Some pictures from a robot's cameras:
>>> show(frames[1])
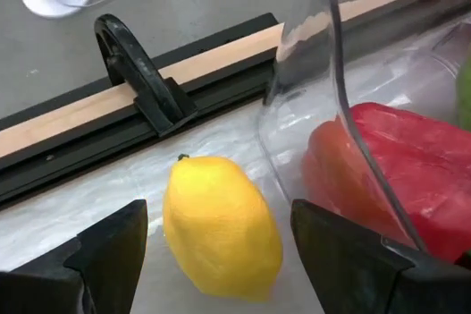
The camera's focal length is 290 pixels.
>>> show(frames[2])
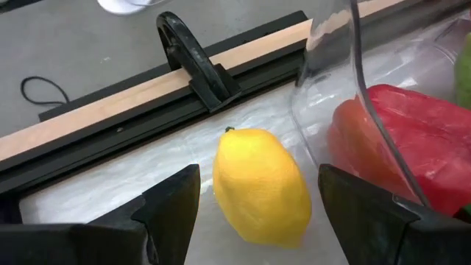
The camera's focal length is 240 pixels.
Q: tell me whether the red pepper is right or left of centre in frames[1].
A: right
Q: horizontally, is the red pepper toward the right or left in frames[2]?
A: right
